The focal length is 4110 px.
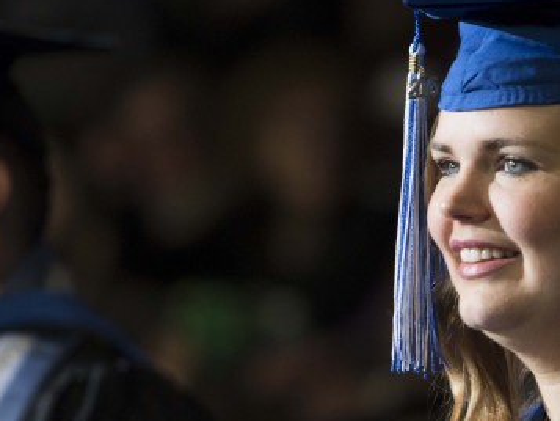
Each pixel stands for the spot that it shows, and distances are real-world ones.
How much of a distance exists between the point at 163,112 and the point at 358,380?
5.65ft

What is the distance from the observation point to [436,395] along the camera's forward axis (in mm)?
5464

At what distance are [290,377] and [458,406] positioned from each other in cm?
689

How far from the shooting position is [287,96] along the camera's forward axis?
12496 mm

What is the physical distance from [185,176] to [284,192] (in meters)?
0.52

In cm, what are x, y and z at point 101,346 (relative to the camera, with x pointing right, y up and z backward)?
(-28, -21, -636)

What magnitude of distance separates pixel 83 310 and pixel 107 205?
6145mm

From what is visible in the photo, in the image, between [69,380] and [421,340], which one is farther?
[69,380]

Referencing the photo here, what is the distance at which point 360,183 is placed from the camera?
39.8ft

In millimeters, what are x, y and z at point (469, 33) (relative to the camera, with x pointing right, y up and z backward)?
(200, 186, -4342)

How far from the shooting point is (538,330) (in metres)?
4.16

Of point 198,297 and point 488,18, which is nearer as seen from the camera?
point 488,18

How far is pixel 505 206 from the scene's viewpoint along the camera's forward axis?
4090mm

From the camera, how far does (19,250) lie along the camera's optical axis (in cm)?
662

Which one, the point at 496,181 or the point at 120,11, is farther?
the point at 120,11

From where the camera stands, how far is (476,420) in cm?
461

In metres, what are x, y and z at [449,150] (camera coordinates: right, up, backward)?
(0.18, 0.06, -4.25)

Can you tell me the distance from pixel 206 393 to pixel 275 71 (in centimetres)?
146

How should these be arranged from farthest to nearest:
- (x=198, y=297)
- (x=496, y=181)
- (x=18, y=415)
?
(x=198, y=297)
(x=18, y=415)
(x=496, y=181)

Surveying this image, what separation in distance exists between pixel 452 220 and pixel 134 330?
794 centimetres

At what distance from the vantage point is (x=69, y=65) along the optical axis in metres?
13.5

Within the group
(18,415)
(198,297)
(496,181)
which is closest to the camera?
(496,181)

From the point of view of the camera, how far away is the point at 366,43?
12953 mm
